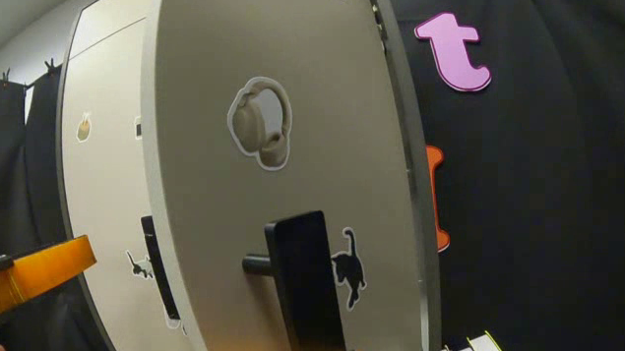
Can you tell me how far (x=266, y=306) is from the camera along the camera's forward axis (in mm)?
137

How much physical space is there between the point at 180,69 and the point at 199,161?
0.05 meters

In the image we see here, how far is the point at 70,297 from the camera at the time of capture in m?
0.63

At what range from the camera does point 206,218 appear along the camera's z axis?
12.7 cm

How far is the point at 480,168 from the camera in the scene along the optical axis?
772 mm

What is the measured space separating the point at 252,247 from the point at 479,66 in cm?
89.4

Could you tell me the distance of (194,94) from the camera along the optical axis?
133mm

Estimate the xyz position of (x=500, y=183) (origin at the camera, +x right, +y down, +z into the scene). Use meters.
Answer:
(0.515, 0.012, 0.759)

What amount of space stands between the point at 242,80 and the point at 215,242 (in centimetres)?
9.3

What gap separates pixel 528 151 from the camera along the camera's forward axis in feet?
2.42

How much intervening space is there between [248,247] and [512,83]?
924 millimetres

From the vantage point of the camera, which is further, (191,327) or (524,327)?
(524,327)

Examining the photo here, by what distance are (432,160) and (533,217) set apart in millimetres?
360

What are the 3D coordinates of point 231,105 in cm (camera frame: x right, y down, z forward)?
(-3.9, -3.9, 14.7)

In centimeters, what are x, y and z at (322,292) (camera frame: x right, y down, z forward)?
(0.4, 5.5, 12.3)

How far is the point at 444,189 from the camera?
0.79 meters

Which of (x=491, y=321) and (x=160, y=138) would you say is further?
(x=491, y=321)

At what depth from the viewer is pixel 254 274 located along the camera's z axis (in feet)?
0.44

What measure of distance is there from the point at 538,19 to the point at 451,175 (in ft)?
2.33

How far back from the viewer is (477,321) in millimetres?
763

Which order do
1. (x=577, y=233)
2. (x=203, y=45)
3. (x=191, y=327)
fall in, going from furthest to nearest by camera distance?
(x=577, y=233)
(x=203, y=45)
(x=191, y=327)

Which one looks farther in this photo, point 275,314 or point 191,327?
point 275,314

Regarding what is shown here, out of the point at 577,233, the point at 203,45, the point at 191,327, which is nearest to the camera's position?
the point at 191,327
